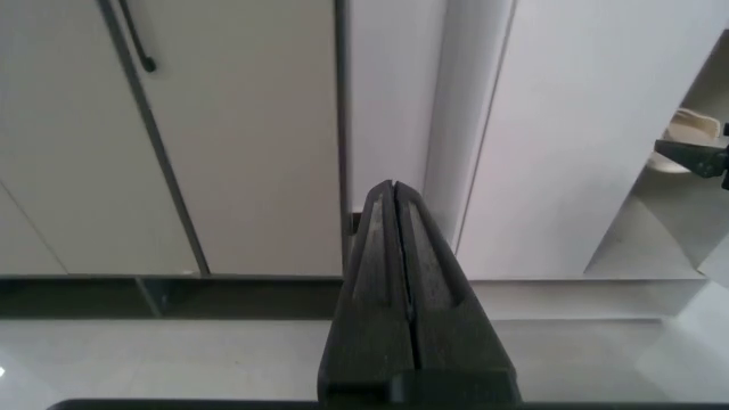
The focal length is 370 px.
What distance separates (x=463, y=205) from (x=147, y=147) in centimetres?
45.0

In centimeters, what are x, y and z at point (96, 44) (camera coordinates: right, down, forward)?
(-28.8, -18.3, 40.6)

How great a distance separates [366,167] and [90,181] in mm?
503

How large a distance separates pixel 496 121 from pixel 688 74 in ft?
0.771

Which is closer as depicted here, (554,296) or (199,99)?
(199,99)

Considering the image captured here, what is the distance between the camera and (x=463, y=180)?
54.3 centimetres

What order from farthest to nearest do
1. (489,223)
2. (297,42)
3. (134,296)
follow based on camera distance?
(134,296), (489,223), (297,42)

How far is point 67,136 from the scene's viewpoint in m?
0.477

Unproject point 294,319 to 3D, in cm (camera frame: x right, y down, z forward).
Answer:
(-12.4, 21.6, 72.8)

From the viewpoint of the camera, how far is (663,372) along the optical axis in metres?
0.686

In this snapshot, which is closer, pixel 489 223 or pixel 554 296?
pixel 489 223

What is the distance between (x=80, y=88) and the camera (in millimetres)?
437

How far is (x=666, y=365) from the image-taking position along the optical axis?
0.696 m

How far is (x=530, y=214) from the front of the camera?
572mm

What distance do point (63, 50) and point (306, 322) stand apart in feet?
1.847

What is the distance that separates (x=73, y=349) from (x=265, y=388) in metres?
0.379

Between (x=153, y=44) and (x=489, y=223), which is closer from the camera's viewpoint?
(x=153, y=44)

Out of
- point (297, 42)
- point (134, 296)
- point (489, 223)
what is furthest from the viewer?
point (134, 296)

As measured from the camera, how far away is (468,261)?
2.085ft

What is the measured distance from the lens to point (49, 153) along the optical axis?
49.3 cm

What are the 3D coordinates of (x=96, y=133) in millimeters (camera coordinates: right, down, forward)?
(-336, -98, 475)

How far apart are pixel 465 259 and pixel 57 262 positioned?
0.693m

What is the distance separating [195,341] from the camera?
706mm
